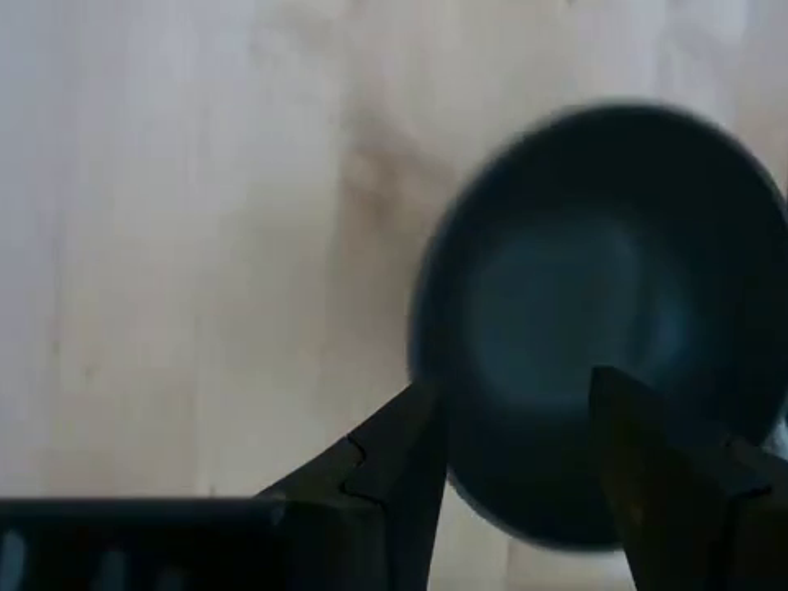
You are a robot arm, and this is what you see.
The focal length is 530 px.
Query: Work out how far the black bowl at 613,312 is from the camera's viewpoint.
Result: It's about 0.245 meters away.
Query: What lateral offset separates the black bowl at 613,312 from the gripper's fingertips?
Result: Roughly 0.060 meters right.
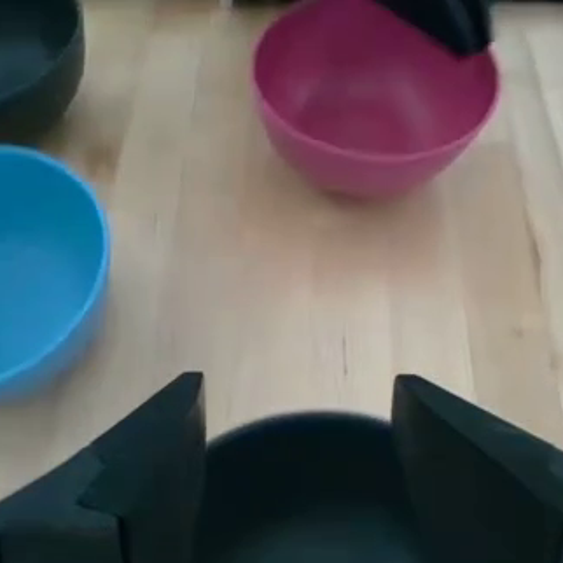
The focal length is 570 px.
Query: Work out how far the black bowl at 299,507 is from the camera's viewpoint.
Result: It's about 0.259 meters away.
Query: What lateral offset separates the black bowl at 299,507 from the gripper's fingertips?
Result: Roughly 0.018 meters right.
